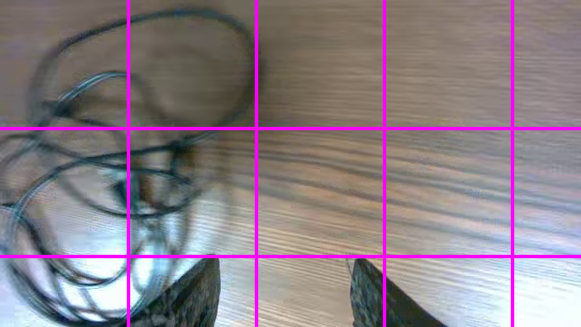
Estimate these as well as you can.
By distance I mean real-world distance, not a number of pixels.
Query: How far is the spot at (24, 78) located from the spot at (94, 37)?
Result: From the spot at (24, 78) to the spot at (94, 37) it is 7.4cm.
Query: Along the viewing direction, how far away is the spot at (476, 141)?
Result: In camera coordinates, the spot at (476, 141) has a depth of 13.8cm.
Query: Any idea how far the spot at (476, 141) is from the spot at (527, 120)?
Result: Measured in 3D, the distance from the spot at (476, 141) to the spot at (527, 120) is 2.2cm.
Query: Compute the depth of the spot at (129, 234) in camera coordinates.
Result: The distance from the camera to the spot at (129, 234) is 19.9cm.
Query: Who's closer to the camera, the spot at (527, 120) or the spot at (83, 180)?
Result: Checking the spot at (527, 120) against the spot at (83, 180), the one with less depth is the spot at (527, 120).
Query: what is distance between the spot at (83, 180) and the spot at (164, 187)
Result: The distance separating the spot at (83, 180) and the spot at (164, 187) is roughly 7.0cm.
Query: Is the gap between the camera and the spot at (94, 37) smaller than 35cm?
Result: yes
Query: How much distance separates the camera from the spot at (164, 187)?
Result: In camera coordinates, the spot at (164, 187) has a depth of 18.9cm.
